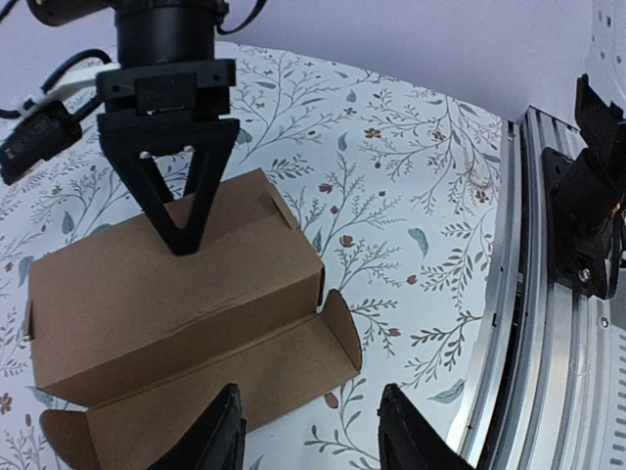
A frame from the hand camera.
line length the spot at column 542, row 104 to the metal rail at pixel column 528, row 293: 33.5 centimetres
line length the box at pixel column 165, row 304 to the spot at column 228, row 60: 12.4 centimetres
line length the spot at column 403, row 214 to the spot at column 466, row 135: 16.0 centimetres
